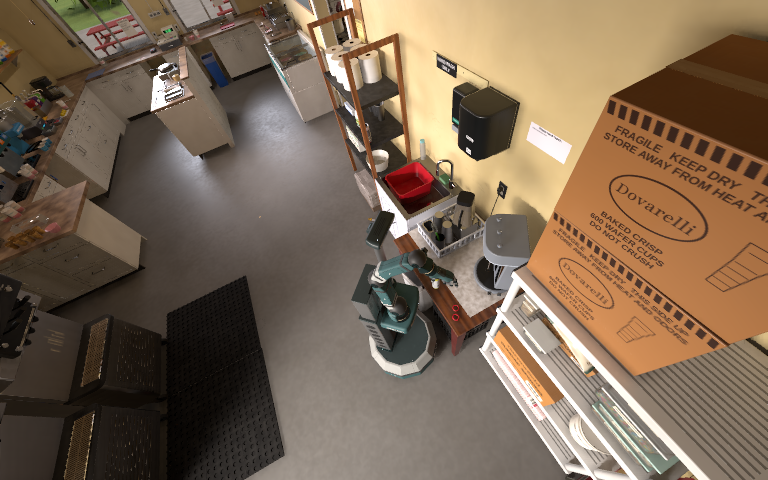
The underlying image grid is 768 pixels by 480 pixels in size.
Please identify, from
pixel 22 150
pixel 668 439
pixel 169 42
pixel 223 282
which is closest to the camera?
pixel 668 439

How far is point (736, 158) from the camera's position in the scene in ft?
1.596

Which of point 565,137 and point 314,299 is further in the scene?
point 314,299

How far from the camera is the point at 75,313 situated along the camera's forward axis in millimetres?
3288

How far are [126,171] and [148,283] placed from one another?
2883mm

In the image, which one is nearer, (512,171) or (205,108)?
(512,171)

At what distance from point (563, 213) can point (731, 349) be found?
751 mm

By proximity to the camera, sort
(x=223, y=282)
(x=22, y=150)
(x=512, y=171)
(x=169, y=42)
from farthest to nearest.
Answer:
(x=169, y=42) → (x=22, y=150) → (x=223, y=282) → (x=512, y=171)

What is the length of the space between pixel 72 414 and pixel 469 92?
3289 mm

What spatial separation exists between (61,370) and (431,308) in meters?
2.831

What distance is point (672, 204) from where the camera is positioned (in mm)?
608

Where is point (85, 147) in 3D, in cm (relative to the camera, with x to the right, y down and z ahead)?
(-477.9, -148.1, 448.7)

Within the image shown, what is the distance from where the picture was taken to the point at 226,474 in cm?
213.3

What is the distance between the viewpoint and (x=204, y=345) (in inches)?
109.63

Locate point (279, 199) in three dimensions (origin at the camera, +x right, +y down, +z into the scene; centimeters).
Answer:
(-143.4, -55.6, 384.6)

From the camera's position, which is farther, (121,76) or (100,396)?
(121,76)

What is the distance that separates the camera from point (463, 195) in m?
1.885

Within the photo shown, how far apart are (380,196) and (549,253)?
183.9 cm

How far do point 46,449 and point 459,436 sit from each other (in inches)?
104.31

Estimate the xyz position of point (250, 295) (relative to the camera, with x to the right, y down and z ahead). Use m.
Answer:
(-1.445, 0.601, 3.033)

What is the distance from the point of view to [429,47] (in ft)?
6.041

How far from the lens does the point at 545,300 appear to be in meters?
1.135

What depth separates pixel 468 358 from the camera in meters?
2.328
